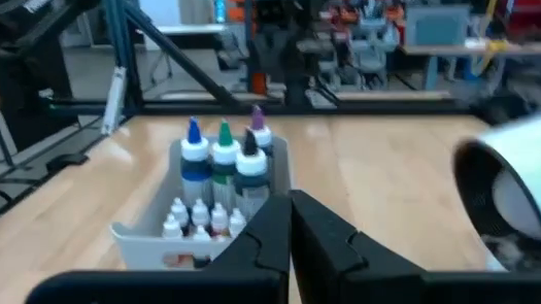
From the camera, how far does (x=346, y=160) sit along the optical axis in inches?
20.46

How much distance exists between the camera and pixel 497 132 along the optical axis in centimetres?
24.0

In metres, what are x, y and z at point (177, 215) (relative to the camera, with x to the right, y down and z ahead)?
(-0.090, 0.062, 0.322)

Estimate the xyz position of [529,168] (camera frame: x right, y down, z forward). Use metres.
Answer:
(0.155, 0.010, 0.206)

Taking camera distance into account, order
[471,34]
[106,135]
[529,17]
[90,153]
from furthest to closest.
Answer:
1. [529,17]
2. [471,34]
3. [106,135]
4. [90,153]

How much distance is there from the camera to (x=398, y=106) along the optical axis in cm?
70.6

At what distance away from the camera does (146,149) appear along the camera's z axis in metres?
0.56

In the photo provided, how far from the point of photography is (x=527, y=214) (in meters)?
0.23

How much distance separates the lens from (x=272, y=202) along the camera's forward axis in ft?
0.31

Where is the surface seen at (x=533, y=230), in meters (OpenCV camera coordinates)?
(0.176, 0.052, 0.231)

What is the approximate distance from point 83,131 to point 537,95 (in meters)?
4.51

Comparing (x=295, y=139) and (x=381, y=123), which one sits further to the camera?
(x=381, y=123)

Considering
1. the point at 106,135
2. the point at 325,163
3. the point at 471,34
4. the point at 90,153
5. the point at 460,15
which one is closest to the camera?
the point at 325,163

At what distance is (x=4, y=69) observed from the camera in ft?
2.19

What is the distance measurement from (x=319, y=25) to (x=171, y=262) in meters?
0.40

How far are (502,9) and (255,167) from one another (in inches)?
188.13

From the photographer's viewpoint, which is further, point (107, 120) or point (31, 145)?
point (31, 145)

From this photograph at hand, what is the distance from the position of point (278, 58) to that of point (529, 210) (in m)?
0.34

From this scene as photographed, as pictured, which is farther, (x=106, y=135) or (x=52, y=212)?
(x=106, y=135)

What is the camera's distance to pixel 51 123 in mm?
2702

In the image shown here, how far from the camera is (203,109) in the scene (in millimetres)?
714

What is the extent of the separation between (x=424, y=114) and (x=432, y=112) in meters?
0.02

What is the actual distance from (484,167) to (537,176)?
7.8cm
